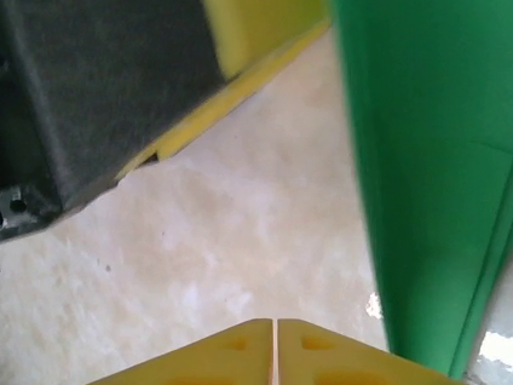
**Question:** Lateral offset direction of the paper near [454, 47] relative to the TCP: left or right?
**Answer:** right

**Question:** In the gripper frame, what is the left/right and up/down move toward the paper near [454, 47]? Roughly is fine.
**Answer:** 0.04 metres right; 0.05 metres up

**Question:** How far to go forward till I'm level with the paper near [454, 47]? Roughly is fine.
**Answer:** 0.04 metres

